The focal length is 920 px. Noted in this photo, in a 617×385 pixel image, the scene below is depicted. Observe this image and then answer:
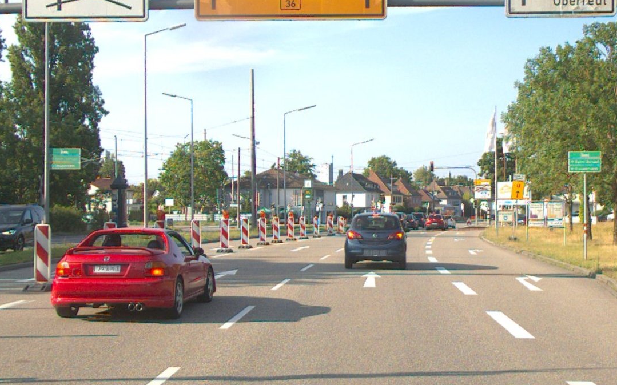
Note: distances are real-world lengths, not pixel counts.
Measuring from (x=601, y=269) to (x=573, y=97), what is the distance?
1726cm

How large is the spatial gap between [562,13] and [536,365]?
1242 centimetres

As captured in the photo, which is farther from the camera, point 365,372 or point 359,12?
point 359,12

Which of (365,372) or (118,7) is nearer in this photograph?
(365,372)

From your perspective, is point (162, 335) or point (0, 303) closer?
point (162, 335)

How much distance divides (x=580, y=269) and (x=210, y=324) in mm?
14499

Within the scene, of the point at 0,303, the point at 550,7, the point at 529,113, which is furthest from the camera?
the point at 529,113

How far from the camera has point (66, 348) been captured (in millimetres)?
10299

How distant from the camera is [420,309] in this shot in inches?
563

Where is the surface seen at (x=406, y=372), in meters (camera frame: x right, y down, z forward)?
(0.94, 1.65, 8.79)

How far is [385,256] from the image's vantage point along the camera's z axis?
2400cm

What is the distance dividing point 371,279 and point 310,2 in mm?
6005

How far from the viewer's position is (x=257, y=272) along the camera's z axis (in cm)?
2280

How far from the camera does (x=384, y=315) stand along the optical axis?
44.9 ft

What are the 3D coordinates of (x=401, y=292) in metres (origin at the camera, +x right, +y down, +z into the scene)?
(1.74, 1.80, 17.28)

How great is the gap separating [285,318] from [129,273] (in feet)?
8.01

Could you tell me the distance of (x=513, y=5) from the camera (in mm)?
19930

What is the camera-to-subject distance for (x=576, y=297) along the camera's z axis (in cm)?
1661

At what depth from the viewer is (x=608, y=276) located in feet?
67.8

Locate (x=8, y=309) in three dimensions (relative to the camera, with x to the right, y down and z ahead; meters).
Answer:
(-4.54, 1.70, 14.37)

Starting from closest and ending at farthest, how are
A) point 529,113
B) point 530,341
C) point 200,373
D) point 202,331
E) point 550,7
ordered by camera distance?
point 200,373 < point 530,341 < point 202,331 < point 550,7 < point 529,113

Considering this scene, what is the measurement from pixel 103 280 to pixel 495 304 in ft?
21.4

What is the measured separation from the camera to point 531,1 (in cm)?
1988
